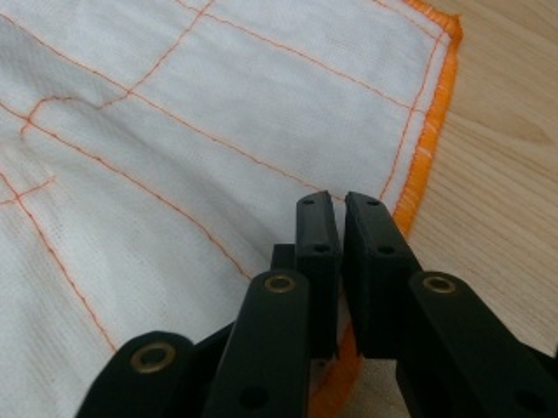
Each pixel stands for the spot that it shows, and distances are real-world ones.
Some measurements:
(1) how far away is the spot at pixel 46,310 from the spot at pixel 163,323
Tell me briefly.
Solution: About 1.0 in, straight-line.
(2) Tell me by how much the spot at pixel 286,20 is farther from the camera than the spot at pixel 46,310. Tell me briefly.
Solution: About 2.5 in.
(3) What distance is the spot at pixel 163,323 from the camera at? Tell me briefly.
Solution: It's about 3.4 in away.
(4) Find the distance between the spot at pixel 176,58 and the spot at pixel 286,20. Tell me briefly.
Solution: Looks like 1.8 in.
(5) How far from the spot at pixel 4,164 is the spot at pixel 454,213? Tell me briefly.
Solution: About 5.1 in, straight-line.
